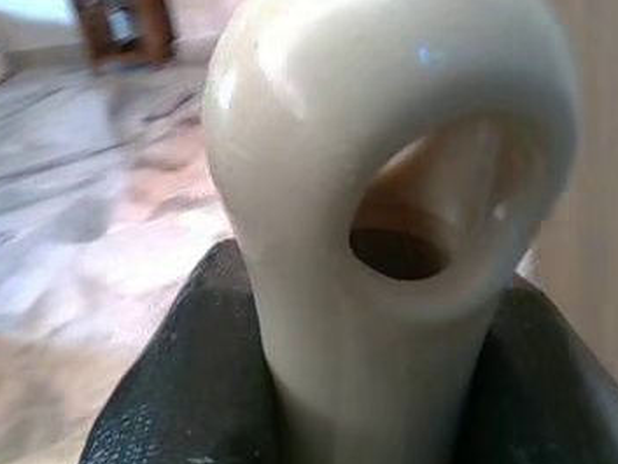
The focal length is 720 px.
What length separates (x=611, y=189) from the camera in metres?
0.920

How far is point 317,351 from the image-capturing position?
6.2 cm

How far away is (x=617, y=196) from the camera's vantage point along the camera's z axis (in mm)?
924

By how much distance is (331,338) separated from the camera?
6.1 cm

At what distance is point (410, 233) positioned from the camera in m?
0.062

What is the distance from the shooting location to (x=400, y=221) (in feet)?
0.205

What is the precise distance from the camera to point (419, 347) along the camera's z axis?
0.203 feet
